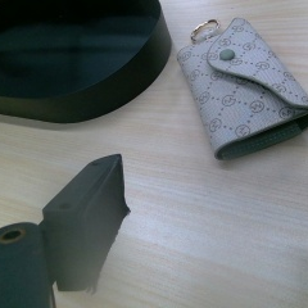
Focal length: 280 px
Depth reading at the grey patterned key pouch at (246, 86)?
[A] 27 centimeters
[B] 17 centimeters

[B] 17 centimeters

Need depth of the spot at (190, 167) from the camera.
[A] 34 centimeters
[B] 18 centimeters

[B] 18 centimeters

the spot at (8, 204) vs the spot at (121, 58), which is further away
[A] the spot at (121, 58)
[B] the spot at (8, 204)

[A] the spot at (121, 58)

depth from camera for the spot at (285, 206)
[A] 4 centimeters
[B] 14 centimeters
[C] 7 centimeters

[B] 14 centimeters

If I'm looking through this camera, how far away is the spot at (206, 22)?
[A] 53 centimeters
[B] 25 centimeters
[C] 37 centimeters

[B] 25 centimeters

Depth to the spot at (87, 277), please.
[A] 16 centimeters
[B] 8 centimeters

[B] 8 centimeters

How far is the spot at (38, 238) from where the picture was taken? Roughly is fine.

7 centimeters

How much distance lies between the spot at (121, 58) and the grey patterned key pouch at (246, 86), point to point?
[A] 14 centimeters
[B] 23 centimeters

[A] 14 centimeters

